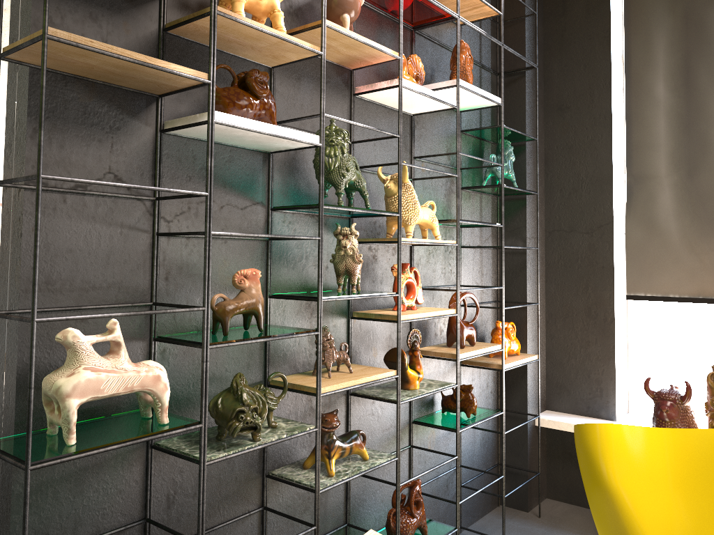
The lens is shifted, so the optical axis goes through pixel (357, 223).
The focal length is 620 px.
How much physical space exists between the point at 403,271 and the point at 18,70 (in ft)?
5.71

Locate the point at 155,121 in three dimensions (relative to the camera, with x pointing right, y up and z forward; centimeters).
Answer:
(-65, 33, 200)

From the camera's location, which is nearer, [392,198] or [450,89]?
[392,198]

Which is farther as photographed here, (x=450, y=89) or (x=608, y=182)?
(x=608, y=182)

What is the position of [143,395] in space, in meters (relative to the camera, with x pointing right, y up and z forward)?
(-0.62, -0.50, 1.80)

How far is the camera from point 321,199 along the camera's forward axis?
2.21 meters

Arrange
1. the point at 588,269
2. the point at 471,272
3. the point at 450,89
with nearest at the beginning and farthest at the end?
the point at 450,89 < the point at 471,272 < the point at 588,269

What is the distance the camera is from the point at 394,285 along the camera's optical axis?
2.81m

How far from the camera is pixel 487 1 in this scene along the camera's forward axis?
3922 millimetres

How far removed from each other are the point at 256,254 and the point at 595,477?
5.21 ft

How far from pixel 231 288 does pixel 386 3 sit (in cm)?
158

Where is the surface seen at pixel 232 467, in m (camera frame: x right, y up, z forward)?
(-0.45, -0.88, 2.21)

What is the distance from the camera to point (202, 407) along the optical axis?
70.3 inches

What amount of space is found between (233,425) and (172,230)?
2.17 feet

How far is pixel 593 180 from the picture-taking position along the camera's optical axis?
3902 millimetres

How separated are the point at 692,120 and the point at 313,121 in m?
2.33

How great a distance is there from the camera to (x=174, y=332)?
2.04 m

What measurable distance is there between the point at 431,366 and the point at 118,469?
1.80 meters

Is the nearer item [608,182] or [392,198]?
[392,198]

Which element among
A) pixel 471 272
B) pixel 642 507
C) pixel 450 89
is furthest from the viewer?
pixel 471 272

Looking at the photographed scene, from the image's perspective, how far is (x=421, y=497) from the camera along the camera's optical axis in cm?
281

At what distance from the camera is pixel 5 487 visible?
5.41ft

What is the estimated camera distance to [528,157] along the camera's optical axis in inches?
154
